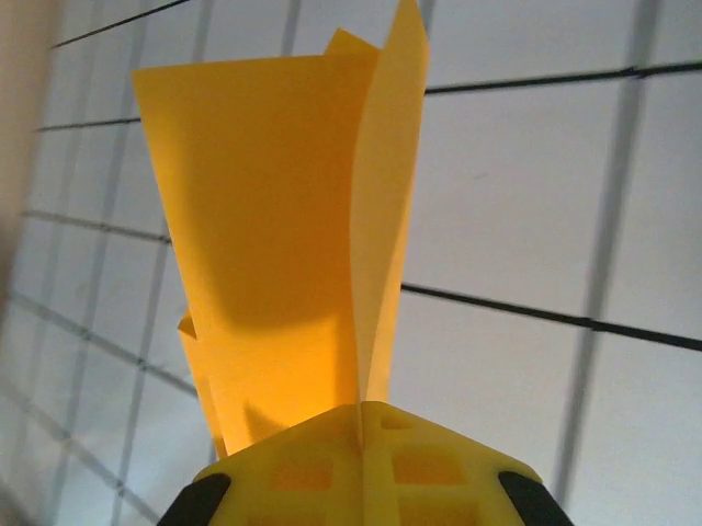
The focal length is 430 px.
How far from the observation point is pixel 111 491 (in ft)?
1.146

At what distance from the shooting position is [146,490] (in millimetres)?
321

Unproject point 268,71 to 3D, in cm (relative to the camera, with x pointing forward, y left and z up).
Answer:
(9.0, 1.7, 4.1)

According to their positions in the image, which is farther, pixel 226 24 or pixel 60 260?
pixel 60 260

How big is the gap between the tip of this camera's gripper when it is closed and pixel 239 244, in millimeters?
49

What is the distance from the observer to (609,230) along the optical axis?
0.168 metres

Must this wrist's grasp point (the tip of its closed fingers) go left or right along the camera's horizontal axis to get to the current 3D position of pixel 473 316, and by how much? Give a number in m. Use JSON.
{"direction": "right", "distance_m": 0.053}

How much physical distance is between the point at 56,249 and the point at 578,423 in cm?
49.7

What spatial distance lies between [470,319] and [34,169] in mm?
552

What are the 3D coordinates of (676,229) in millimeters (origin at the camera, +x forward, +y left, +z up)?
(156, -118, 14)

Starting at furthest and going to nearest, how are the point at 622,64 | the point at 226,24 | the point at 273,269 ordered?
the point at 226,24 > the point at 622,64 > the point at 273,269

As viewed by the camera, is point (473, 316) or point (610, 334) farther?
point (473, 316)

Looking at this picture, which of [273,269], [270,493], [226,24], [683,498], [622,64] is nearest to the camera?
[270,493]

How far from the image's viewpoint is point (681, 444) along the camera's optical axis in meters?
0.149

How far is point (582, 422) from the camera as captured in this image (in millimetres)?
166

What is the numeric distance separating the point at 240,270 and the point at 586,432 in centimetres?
14.7

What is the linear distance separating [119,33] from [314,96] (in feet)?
1.440

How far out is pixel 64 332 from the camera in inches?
16.70

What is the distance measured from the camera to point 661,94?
0.162m

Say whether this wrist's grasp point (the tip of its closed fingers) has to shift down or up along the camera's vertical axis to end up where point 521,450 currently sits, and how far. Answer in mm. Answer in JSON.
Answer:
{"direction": "down", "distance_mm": 41}

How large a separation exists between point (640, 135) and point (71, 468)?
0.487m

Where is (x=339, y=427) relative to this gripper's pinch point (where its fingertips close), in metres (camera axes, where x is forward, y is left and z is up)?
(-0.015, 0.004, 0.005)

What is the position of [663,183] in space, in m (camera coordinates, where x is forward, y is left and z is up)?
(0.159, -0.116, 0.031)

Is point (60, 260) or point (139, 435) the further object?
point (60, 260)

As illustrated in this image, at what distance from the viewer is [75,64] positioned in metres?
0.472

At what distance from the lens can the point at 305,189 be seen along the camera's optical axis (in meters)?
0.097

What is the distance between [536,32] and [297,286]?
0.555 ft
